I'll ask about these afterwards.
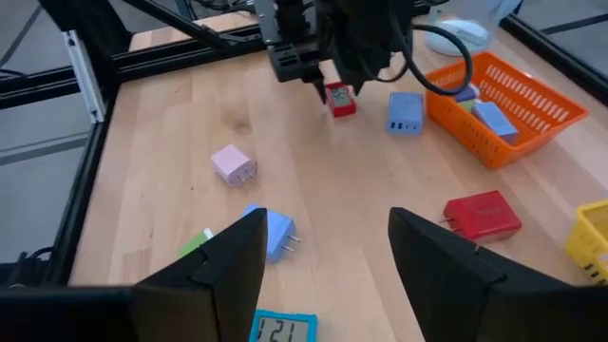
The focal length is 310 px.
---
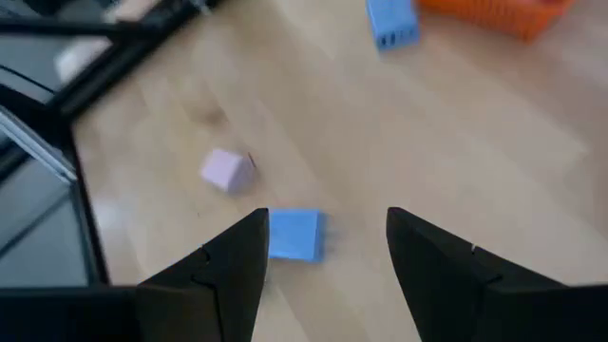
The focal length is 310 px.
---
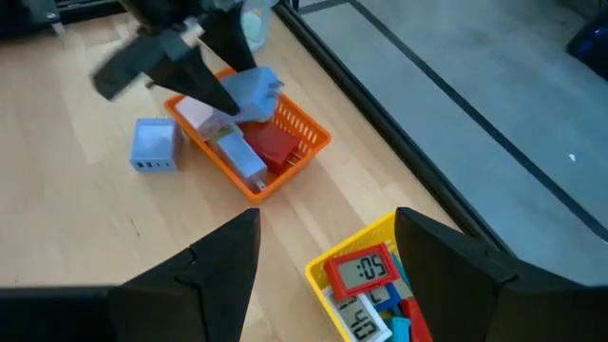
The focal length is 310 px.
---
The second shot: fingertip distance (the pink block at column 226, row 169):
243 millimeters
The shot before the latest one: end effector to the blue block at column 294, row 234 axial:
147 millimeters
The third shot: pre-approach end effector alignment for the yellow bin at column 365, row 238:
right: 51 millimeters, then down: 114 millimeters
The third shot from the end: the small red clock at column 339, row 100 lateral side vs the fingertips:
right
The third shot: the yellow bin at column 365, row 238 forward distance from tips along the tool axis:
163 millimeters
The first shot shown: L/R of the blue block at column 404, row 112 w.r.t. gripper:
right
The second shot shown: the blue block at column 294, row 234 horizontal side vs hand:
left
